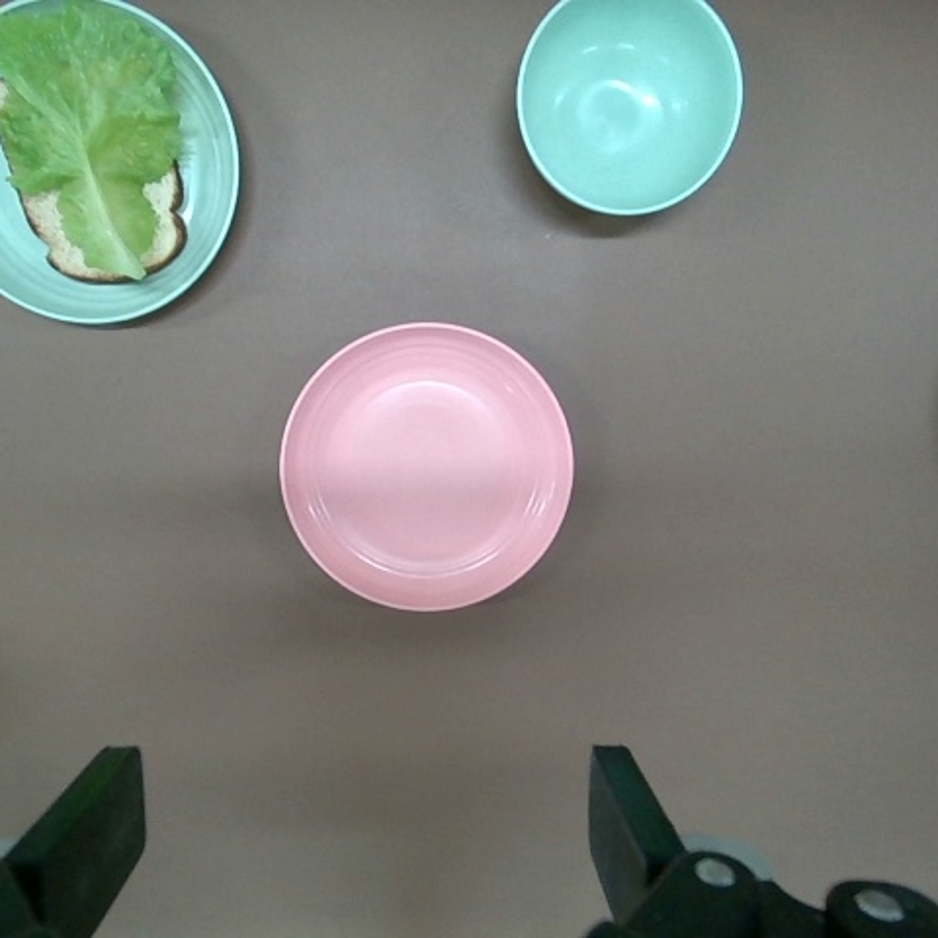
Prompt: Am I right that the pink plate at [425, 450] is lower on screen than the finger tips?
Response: No

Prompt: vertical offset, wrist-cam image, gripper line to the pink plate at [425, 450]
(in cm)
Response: Up by 4.9cm

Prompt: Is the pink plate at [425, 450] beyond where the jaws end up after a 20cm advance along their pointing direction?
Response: Yes

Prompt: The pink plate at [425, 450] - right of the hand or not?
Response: Yes

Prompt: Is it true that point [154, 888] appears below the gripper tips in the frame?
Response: Yes

